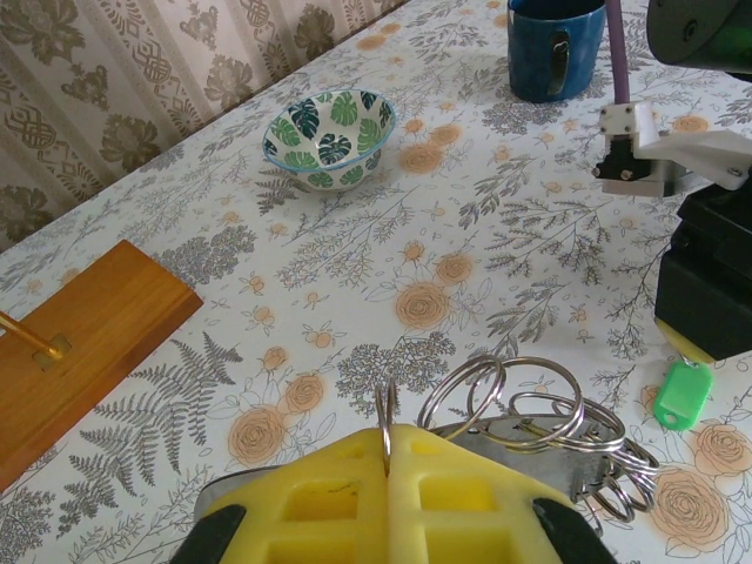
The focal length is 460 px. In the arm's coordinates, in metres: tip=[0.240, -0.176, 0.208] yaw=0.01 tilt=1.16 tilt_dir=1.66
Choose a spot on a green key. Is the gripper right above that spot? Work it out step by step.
Green key: at (677, 408)
Going straight down, the gripper lands: below the picture
Gap right in the picture ≈ 0.137 m
Gap up in the picture ≈ 0.080 m
Picture right, in the arm's axes = (cos(yaw), sin(yaw)) = (cos(0.01), sin(0.01)) = (1.000, 0.010)
Picture up, in the arm's axes = (-sin(yaw), cos(yaw)) = (-0.010, 1.000)
Move = gap right × picture right + gap up × picture up = 0.137 × (1.000, 0.010) + 0.080 × (-0.010, 1.000) = (0.136, 0.081) m
Goal = tip + move = (0.240, -0.176) + (0.136, 0.081) = (0.376, -0.095) m
Length of the move = √(0.136² + 0.081²) = 0.158 m
Lined up (within 0.02 m)? 0.158 ≥ 0.02, so no
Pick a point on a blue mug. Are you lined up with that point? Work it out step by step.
Blue mug: at (555, 34)
Going straight down, the gripper lands: below the picture
Gap right in the picture ≈ 0.137 m
Gap up in the picture ≈ 0.387 m
Picture right, in the arm's axes = (cos(yaw), sin(yaw)) = (cos(0.01), sin(0.01)) = (1.000, 0.010)
Picture up, in the arm's axes = (-sin(yaw), cos(yaw)) = (-0.010, 1.000)
Move = gap right × picture right + gap up × picture up = 0.137 × (1.000, 0.010) + 0.387 × (-0.010, 1.000) = (0.133, 0.388) m
Goal = tip + move = (0.240, -0.176) + (0.133, 0.388) = (0.373, 0.212) m
Length of the move = √(0.133² + 0.388²) = 0.410 m
Lined up (within 0.02 m)? 0.410 ≥ 0.02, so no
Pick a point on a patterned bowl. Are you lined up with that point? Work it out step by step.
Patterned bowl: at (327, 140)
Going straight down, the gripper lands: below the picture
Gap right in the picture ≈ -0.085 m
Gap up in the picture ≈ 0.379 m
Picture right, in the arm's axes = (cos(yaw), sin(yaw)) = (cos(0.01), sin(0.01)) = (1.000, 0.010)
Picture up, in the arm's axes = (-sin(yaw), cos(yaw)) = (-0.010, 1.000)
Move = gap right × picture right + gap up × picture up = -0.085 × (1.000, 0.010) + 0.379 × (-0.010, 1.000) = (-0.089, 0.378) m
Goal = tip + move = (0.240, -0.176) + (-0.089, 0.378) = (0.151, 0.202) m
Length of the move = √((-0.089)² + 0.378²) = 0.388 m
Lined up (within 0.02 m)? 0.388 ≥ 0.02, so no
